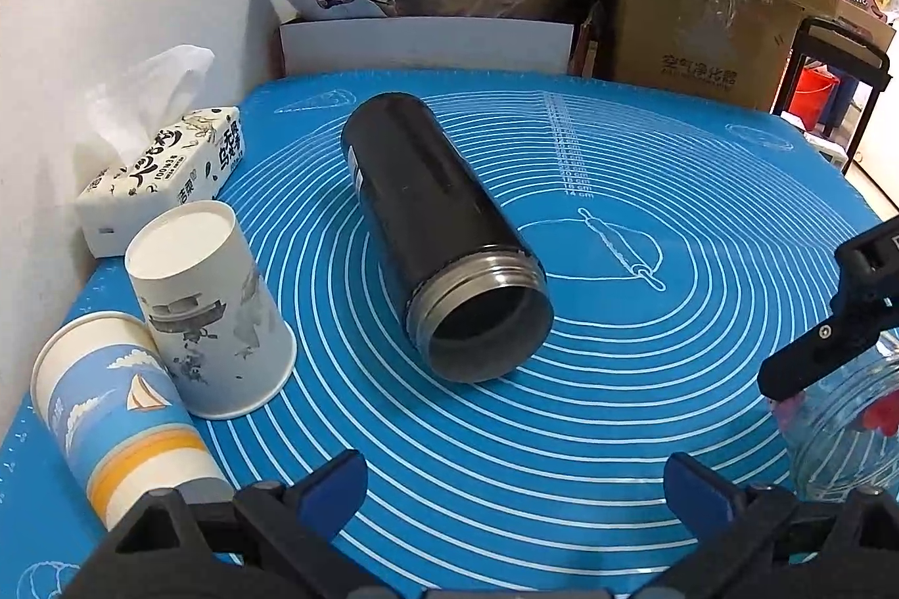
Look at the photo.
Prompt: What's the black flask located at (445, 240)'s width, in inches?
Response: The black flask located at (445, 240): about 2.4 in.

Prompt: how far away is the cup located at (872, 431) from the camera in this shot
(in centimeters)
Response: The cup located at (872, 431) sits about 15.4 cm away.

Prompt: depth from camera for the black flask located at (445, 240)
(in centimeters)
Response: That's 19.7 cm.

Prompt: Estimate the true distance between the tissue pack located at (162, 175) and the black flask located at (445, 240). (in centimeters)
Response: Roughly 21.2 cm in a straight line.

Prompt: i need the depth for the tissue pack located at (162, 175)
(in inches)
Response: Roughly 9.4 in.

